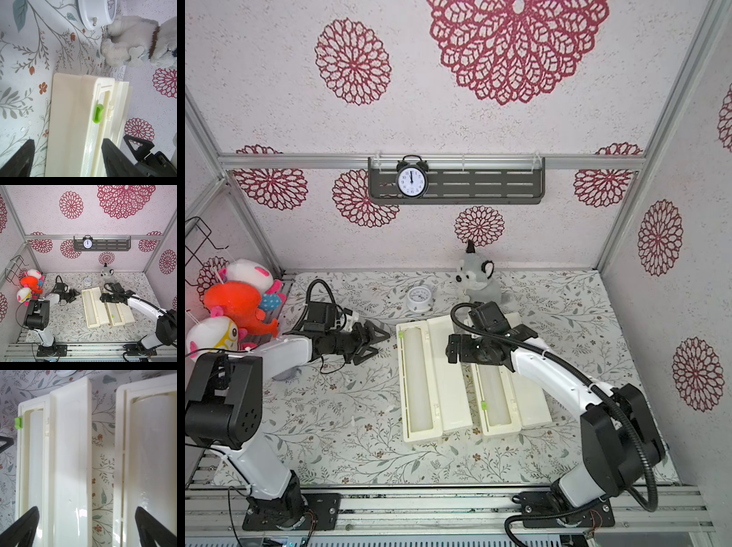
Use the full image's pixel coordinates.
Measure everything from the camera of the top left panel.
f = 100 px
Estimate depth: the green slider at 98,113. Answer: about 13.0 centimeters
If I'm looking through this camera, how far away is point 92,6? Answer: about 16.6 centimeters
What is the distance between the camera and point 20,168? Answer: about 5.8 centimeters
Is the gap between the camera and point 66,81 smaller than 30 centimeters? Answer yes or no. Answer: yes
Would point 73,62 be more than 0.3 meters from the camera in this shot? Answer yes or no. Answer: no
